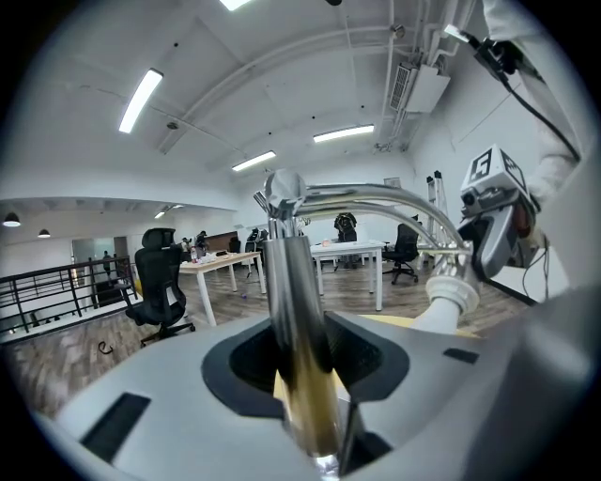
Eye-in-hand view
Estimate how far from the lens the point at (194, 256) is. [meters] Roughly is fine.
1.33
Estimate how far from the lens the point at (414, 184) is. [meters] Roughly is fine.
3.04
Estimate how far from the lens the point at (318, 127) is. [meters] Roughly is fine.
2.65
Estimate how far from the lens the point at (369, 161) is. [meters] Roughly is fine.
3.36
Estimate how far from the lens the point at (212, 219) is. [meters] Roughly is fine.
4.97
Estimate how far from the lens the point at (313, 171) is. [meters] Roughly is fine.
3.86
